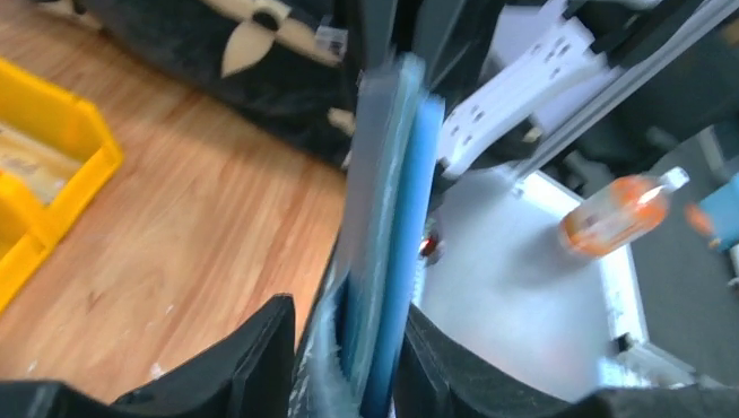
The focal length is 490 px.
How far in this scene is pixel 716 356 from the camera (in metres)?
2.694

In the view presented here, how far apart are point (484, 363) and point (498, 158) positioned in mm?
535

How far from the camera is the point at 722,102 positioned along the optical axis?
2.191 m

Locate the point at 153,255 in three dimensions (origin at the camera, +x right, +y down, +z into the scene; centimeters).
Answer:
(-22.5, 4.8, 48.9)

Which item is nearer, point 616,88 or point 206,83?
point 206,83

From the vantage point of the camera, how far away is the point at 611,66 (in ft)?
1.663

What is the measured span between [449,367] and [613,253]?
100.7 centimetres

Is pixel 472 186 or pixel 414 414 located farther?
pixel 472 186

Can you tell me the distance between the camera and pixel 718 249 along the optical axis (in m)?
3.528

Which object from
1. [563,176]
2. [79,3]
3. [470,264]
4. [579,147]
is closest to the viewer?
[79,3]

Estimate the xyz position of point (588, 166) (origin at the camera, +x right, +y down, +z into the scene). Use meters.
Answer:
(1.193, -0.228, 2.763)

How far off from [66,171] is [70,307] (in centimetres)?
14.8

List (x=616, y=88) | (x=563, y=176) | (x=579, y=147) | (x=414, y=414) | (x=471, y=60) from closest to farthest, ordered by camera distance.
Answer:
(x=414, y=414), (x=471, y=60), (x=616, y=88), (x=579, y=147), (x=563, y=176)

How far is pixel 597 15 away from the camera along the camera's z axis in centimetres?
50.0

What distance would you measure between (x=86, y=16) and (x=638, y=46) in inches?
23.66

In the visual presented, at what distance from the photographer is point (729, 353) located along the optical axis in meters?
2.783

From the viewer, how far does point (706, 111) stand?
2207 millimetres

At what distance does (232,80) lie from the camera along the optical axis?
56.4 cm

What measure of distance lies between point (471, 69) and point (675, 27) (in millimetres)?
374

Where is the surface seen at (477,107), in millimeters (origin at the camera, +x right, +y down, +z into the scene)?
(118, -111, 552)

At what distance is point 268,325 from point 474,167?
0.543 meters

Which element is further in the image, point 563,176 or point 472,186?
point 563,176

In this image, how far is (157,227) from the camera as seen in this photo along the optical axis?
51.0cm
